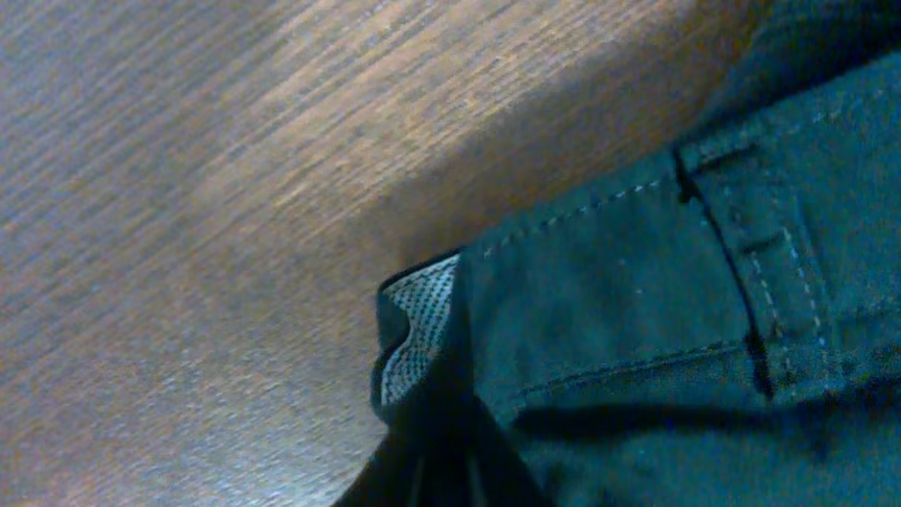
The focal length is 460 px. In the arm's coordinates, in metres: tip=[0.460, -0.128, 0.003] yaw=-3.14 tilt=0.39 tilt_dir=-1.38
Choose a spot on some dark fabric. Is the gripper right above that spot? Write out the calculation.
Dark fabric: at (665, 372)
Going straight down, the gripper lands at: (445, 419)
Gap right in the picture ≈ 0.047 m
Gap up in the picture ≈ 0.010 m
Picture right, in the arm's axes = (cos(yaw), sin(yaw)) = (cos(-3.14), sin(-3.14)) = (-1.000, -0.002)
Picture up, in the arm's axes = (-sin(yaw), cos(yaw)) = (0.002, -1.000)
Move = gap right × picture right + gap up × picture up = 0.047 × (-1.000, -0.002) + 0.010 × (0.002, -1.000) = (-0.047, -0.010) m
Goal = tip + move = (0.460, -0.128) + (-0.047, -0.010) = (0.413, -0.138) m
Distance to move = √((-0.047)² + (-0.010)²) = 0.048 m
Lined up (within 0.02 m)? 0.048 ≥ 0.02, so no
